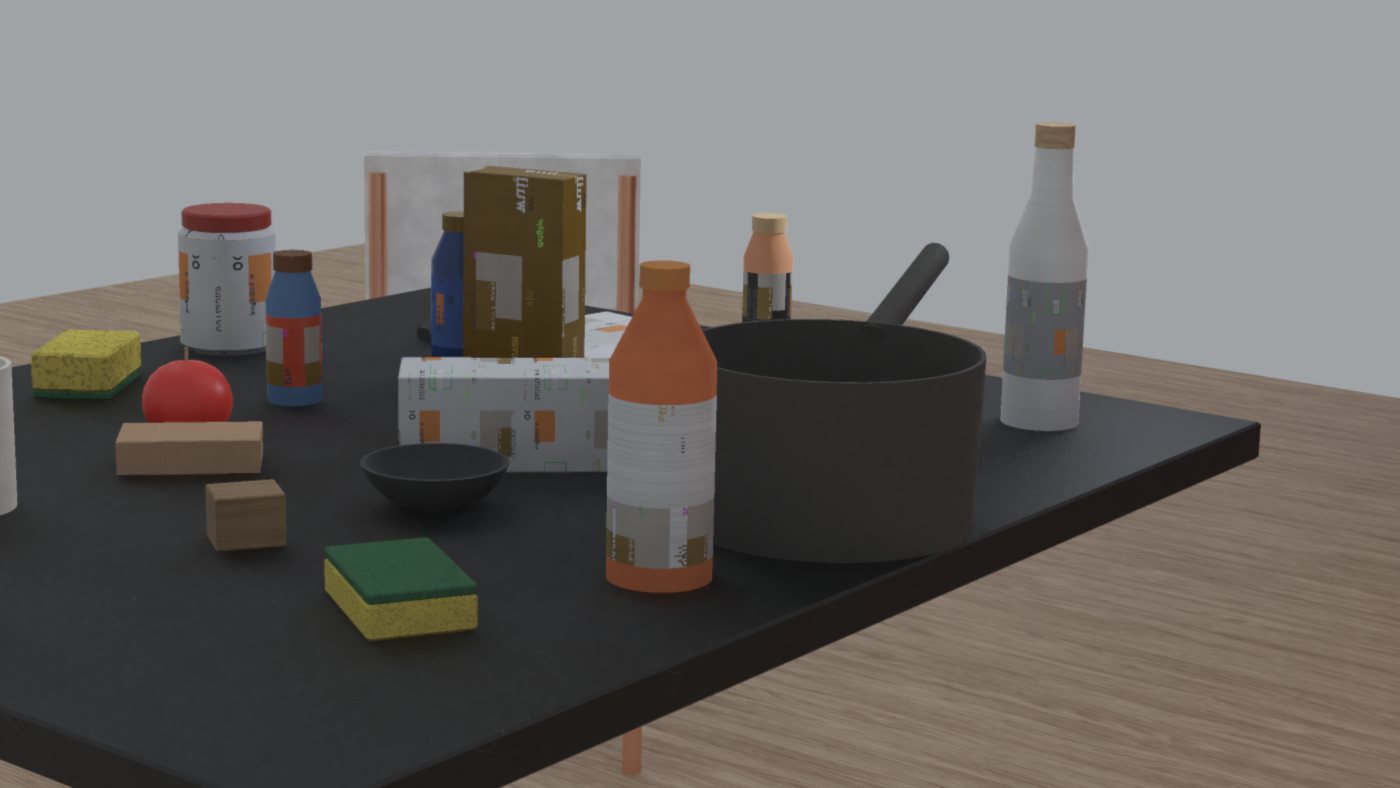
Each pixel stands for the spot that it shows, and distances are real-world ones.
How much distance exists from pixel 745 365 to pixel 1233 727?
2.30 meters

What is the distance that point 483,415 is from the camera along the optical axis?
5.507 feet

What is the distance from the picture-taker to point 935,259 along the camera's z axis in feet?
5.82

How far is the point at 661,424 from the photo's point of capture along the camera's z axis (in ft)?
4.61

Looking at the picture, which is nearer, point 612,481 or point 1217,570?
point 612,481

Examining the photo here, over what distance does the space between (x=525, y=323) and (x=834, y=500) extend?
1.631 ft

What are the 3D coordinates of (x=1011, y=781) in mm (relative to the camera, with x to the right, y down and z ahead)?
(453, 563, 3505)

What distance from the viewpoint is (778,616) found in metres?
1.39

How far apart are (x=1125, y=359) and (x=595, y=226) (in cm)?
298.6

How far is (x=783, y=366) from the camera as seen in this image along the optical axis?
166.1 centimetres

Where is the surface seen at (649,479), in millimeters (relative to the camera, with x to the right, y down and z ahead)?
(-30, 50, 1415)

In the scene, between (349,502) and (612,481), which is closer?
(612,481)

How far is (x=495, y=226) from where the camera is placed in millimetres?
1908

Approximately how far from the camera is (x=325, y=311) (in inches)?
88.04

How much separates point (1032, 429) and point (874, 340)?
242 millimetres

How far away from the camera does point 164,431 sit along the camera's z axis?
1.68 meters

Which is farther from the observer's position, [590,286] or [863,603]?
[590,286]
